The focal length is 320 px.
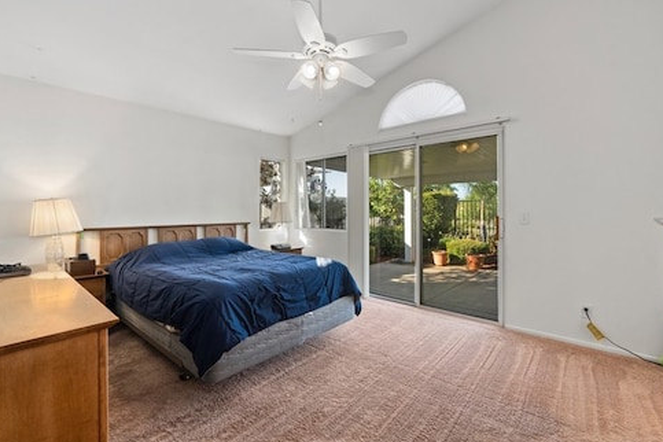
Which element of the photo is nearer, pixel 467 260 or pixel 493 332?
pixel 493 332

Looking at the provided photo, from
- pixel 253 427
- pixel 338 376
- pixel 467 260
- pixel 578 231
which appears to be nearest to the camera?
pixel 253 427

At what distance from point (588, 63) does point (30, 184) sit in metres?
5.36

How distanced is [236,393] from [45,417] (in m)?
1.22

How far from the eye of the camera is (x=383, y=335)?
3.17 m

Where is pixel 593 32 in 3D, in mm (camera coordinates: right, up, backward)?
(2272, 1646, -2737)

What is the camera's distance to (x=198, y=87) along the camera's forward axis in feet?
11.8

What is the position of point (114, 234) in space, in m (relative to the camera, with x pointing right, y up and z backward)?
(-2.50, -0.14, -3.64)

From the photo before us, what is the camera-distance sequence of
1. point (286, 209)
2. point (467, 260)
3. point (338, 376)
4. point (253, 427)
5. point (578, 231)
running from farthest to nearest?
point (286, 209) → point (467, 260) → point (578, 231) → point (338, 376) → point (253, 427)

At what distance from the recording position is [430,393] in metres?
2.22

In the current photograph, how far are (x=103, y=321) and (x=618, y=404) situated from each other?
294 cm

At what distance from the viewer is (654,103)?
2531 mm

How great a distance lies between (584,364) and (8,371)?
3.48 m

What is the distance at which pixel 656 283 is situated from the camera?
262cm

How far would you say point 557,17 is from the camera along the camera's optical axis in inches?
114

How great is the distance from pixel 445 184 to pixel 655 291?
1971 mm

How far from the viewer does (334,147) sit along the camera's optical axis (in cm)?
479

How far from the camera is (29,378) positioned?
42.5 inches

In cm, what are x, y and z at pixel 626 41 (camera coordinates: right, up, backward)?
(242, 148, -260)

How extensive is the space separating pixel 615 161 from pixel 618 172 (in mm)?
95

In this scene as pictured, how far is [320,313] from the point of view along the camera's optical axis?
2937mm

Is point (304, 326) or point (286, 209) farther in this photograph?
point (286, 209)

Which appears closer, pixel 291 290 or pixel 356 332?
pixel 291 290
